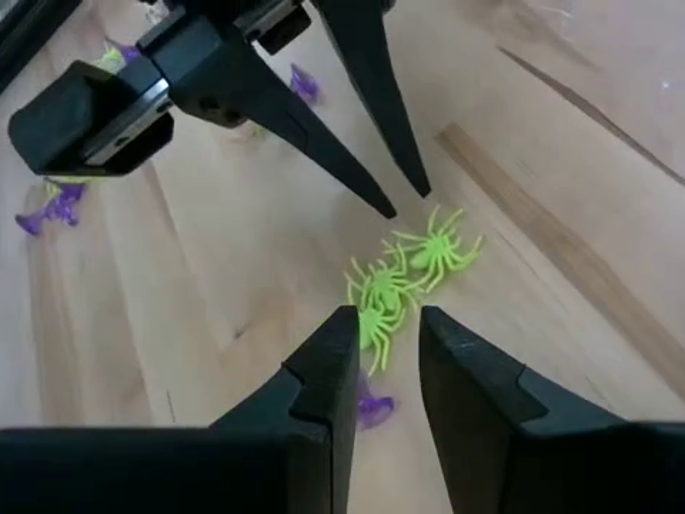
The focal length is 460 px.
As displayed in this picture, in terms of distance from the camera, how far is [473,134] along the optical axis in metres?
0.18

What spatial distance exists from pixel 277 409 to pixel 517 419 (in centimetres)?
3.2

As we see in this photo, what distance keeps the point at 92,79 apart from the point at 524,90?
14.9 cm

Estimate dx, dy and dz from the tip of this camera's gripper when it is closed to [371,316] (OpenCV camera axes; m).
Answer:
(-0.002, 0.004, 0.063)

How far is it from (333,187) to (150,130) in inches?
3.03

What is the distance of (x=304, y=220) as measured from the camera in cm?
20.8

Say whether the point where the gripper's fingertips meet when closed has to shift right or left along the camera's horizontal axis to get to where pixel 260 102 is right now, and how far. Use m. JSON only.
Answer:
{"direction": "left", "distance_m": 0.039}

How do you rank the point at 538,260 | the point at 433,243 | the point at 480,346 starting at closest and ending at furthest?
the point at 480,346
the point at 538,260
the point at 433,243

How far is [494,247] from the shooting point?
16.0 centimetres

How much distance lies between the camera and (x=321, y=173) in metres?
0.21

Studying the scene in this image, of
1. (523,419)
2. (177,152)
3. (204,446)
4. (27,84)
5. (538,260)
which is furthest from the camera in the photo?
(27,84)

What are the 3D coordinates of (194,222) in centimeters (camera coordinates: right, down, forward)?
(-7.8, -1.9, 24.8)

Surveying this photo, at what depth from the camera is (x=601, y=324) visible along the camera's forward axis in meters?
0.14

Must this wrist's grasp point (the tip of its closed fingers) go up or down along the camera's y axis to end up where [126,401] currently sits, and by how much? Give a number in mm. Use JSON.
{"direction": "down", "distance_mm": 53}

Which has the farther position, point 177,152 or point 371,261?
point 177,152

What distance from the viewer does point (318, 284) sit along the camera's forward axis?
0.19 m

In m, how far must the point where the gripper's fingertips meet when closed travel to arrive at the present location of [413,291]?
0.06

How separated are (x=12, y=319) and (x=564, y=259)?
0.34 m

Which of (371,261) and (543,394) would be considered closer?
(543,394)

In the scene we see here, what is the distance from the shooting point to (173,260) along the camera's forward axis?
0.807 feet

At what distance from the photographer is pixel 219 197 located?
0.24m

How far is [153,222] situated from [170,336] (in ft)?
0.24

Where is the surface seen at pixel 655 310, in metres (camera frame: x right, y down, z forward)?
(0.089, 0.015, 0.129)

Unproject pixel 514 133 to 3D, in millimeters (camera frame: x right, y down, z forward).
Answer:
(64, -46, 170)

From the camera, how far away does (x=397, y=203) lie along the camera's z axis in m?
0.19

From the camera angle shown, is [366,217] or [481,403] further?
[366,217]

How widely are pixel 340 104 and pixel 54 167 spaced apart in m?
0.12
